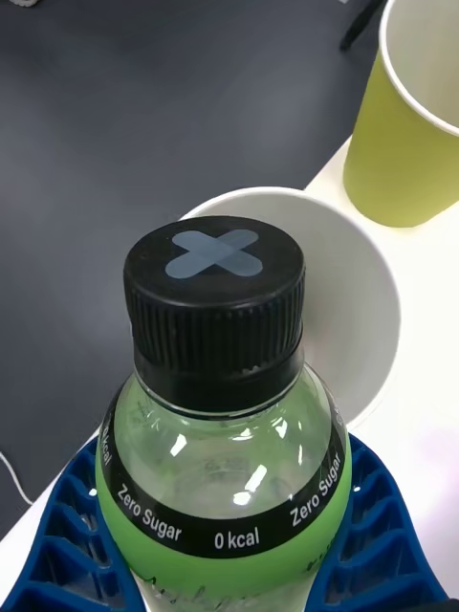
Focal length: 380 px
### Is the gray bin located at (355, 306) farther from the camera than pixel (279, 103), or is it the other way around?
pixel (279, 103)

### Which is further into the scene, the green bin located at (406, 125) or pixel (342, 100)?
pixel (342, 100)

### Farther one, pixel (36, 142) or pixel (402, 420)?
pixel (36, 142)

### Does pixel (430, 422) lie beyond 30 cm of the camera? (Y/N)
Y

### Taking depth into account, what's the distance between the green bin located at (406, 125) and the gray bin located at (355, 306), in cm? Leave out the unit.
17.3

